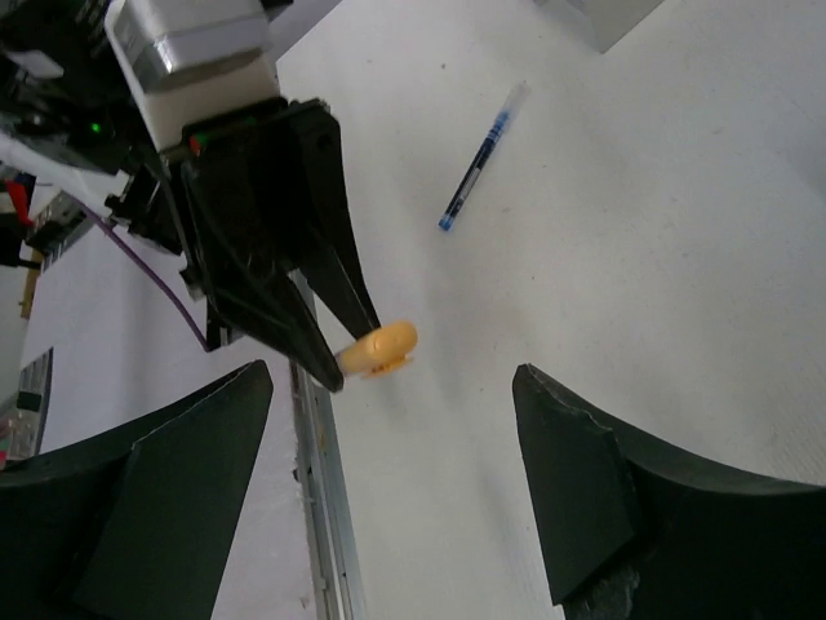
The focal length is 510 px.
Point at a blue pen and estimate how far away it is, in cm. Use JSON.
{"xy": [511, 103], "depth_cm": 43.5}
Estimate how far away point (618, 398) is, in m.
0.307
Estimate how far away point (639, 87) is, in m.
0.370
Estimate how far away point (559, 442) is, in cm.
10.5
